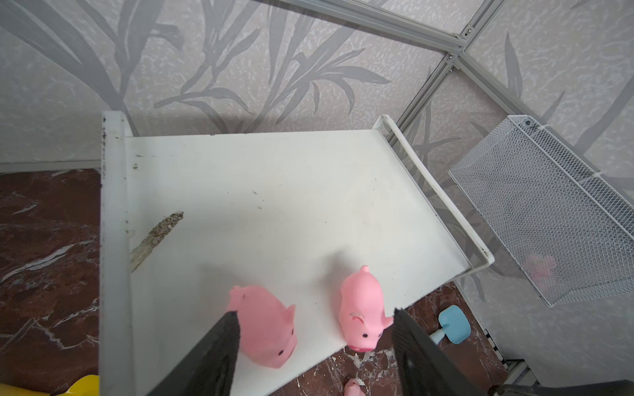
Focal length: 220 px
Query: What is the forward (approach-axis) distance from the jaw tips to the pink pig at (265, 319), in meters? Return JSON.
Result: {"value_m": 0.021}
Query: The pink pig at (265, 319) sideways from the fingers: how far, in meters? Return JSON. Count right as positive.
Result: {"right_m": -0.027}
